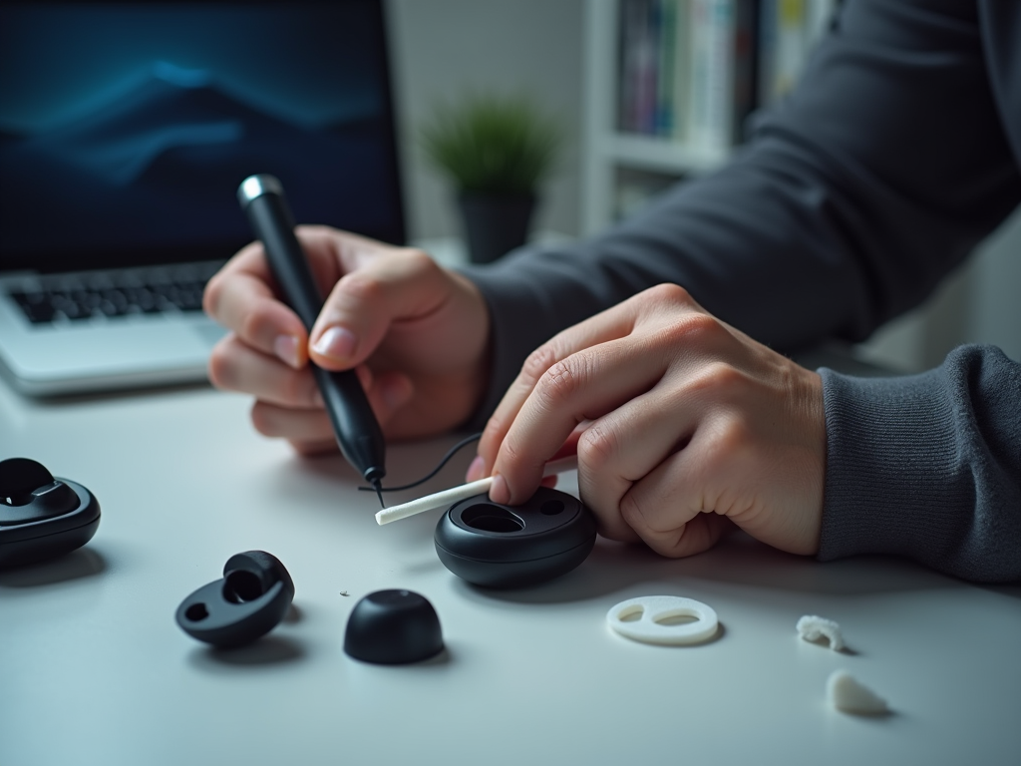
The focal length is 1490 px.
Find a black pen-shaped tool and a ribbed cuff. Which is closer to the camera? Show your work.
Black pen-shaped tool: at (308, 306), depth ≈ 64.2 cm
Ribbed cuff: at (892, 468), depth ≈ 52.1 cm
Compare the depths: 52.1 < 64.2
Closer: ribbed cuff
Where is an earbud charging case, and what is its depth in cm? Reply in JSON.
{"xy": [514, 539], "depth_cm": 49.6}
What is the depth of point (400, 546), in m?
0.543
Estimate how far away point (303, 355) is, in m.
0.630
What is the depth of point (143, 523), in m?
0.563
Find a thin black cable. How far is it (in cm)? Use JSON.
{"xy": [430, 473], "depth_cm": 61.1}
